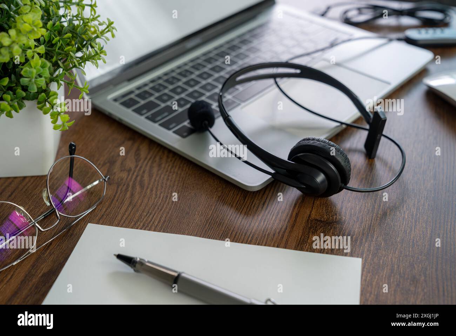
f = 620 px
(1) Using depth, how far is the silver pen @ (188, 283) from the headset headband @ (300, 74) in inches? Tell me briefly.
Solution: The distance is about 10.9 inches.
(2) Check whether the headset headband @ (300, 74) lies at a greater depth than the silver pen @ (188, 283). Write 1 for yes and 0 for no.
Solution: 1
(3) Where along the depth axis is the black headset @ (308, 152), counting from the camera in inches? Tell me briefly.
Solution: About 20.3 inches.
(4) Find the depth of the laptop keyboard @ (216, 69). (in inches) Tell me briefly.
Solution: Estimated at 28.5 inches.
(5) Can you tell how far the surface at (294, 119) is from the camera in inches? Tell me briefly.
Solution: The surface at (294, 119) sits about 24.8 inches away.
